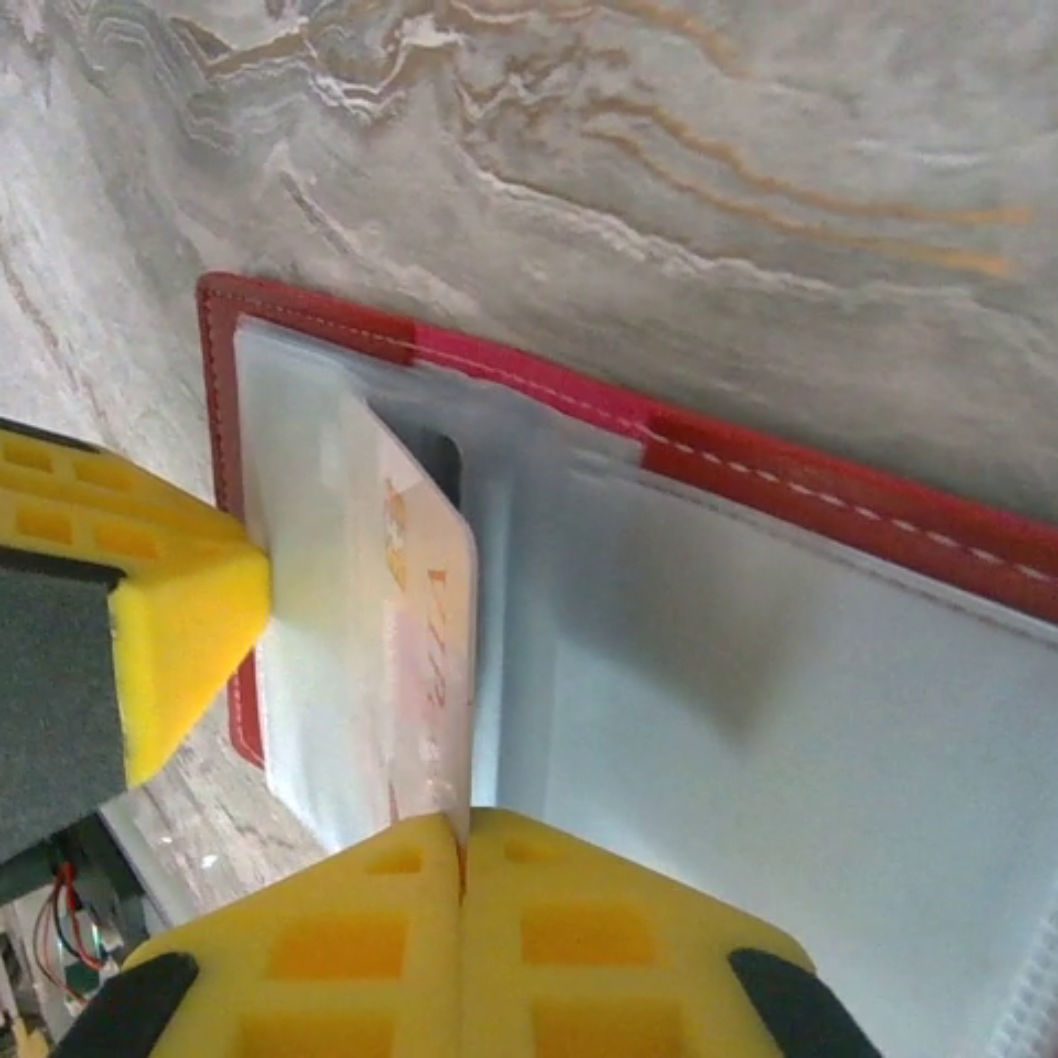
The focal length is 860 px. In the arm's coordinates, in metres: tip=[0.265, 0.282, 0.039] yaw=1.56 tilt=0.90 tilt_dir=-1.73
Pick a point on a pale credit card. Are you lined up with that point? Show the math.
Pale credit card: at (433, 629)
Spot straight below the gripper: (596, 780)
Error right in the image ≈ -0.012 m
Error up in the image ≈ 0.021 m
Image right, in the arm's axes = (cos(yaw), sin(yaw)) = (cos(1.56), sin(1.56)) = (0.011, 1.000)
Image up, in the arm's axes = (-sin(yaw), cos(yaw)) = (-1.000, 0.011)
Move = error right × image right + error up × image up = -0.012 × (0.011, 1.000) + 0.021 × (-1.000, 0.011) = (-0.021, -0.012) m
New position = tip + move = (0.265, 0.282) + (-0.021, -0.012) = (0.244, 0.270) m
Length of the move = √((-0.021)² + (-0.012)²) = 0.024 m
Lined up (within 0.02 m)? 0.024 ≥ 0.02, so no
